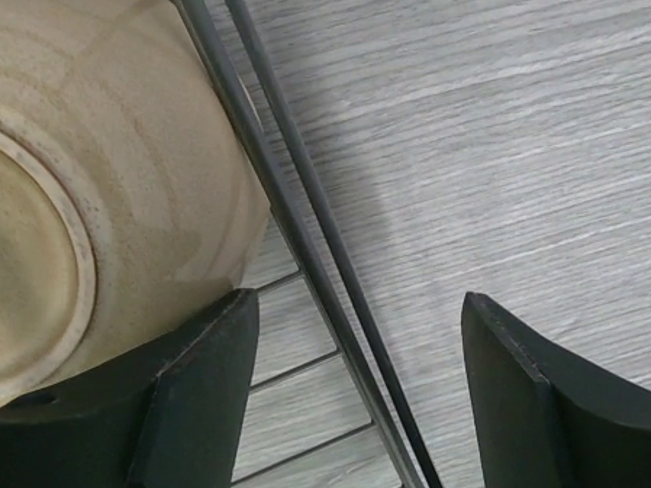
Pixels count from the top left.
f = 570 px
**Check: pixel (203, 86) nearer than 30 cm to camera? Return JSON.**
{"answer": true}

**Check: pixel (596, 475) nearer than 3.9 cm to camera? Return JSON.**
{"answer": false}

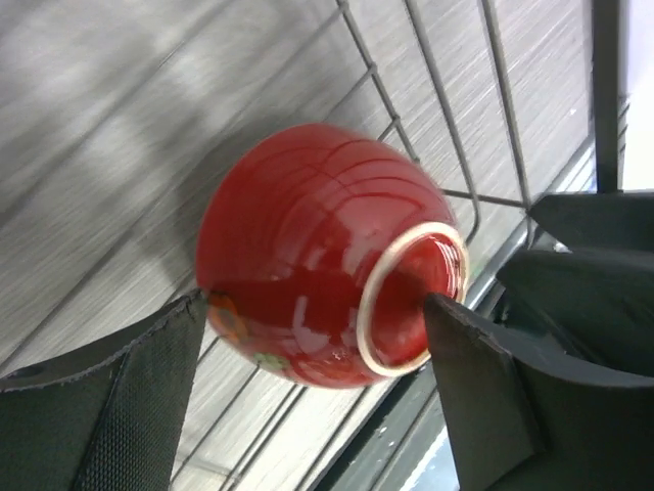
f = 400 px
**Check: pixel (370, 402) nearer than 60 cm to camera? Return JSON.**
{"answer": true}

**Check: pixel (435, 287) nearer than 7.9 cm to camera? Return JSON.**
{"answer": false}

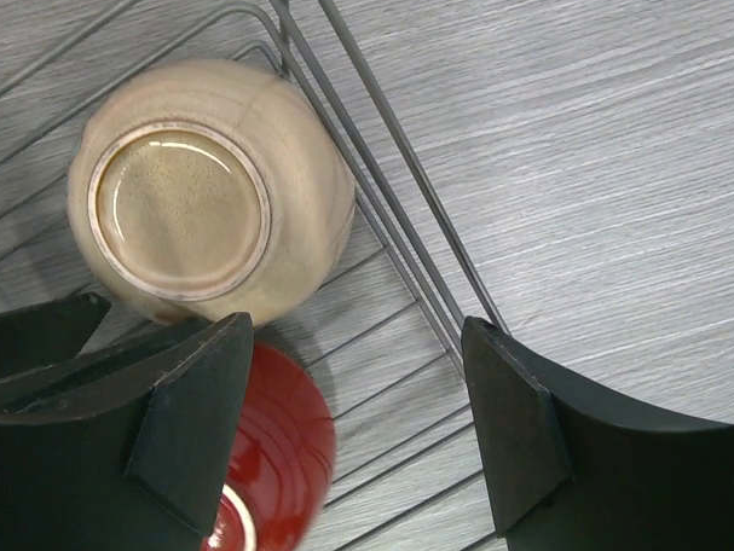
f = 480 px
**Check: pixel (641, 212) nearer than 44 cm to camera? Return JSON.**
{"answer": true}

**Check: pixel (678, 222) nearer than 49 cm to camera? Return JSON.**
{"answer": true}

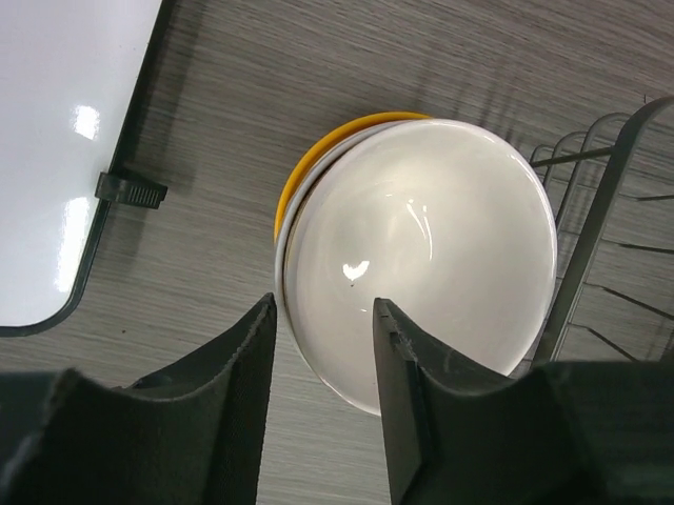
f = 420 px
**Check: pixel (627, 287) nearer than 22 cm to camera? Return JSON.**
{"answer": false}

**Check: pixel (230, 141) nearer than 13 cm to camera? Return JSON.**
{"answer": false}

